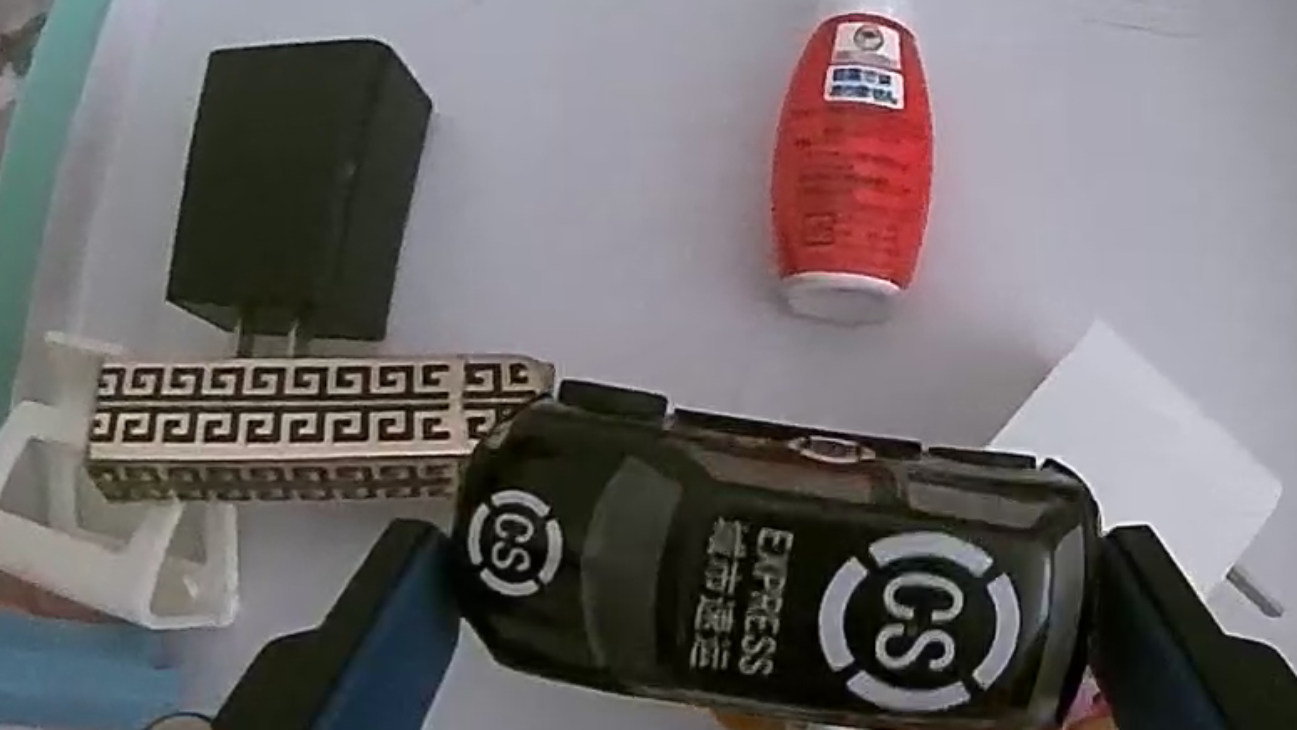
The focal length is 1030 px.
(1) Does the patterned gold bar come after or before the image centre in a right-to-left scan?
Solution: after
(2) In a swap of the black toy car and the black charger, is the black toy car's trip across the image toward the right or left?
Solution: left
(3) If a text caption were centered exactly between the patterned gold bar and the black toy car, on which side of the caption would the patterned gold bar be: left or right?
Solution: left
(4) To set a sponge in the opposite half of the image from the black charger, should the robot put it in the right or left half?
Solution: right
